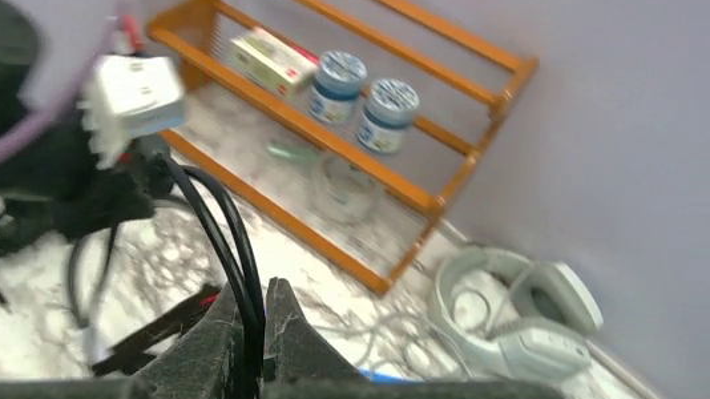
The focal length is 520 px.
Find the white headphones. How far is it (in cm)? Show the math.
Position in the image: (540, 346)
Endpoints: (430, 296), (592, 333)
Size in pixels = √((592 − 430)² + (333 − 296)²) = 166 px
Actual size ≈ 20.5 cm
Distance from the camera = focal length × actual size ÷ size in pixels = 520 × 20.5 ÷ 166 = 64.2 cm
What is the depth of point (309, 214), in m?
0.788
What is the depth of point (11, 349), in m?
0.598
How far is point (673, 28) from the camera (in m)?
0.488
